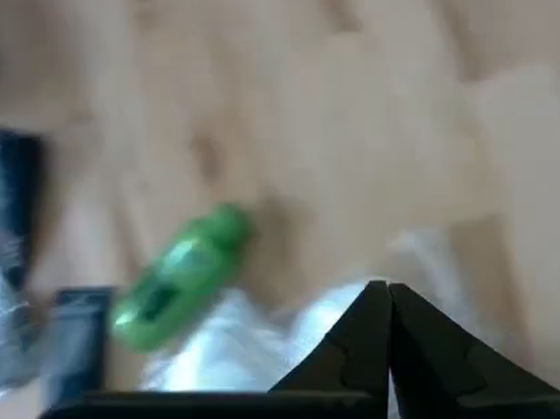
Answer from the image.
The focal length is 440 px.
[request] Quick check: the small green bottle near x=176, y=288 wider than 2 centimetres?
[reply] Yep.
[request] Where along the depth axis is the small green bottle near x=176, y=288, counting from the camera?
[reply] About 24.7 centimetres.
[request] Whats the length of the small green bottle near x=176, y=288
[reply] About 10.3 centimetres.
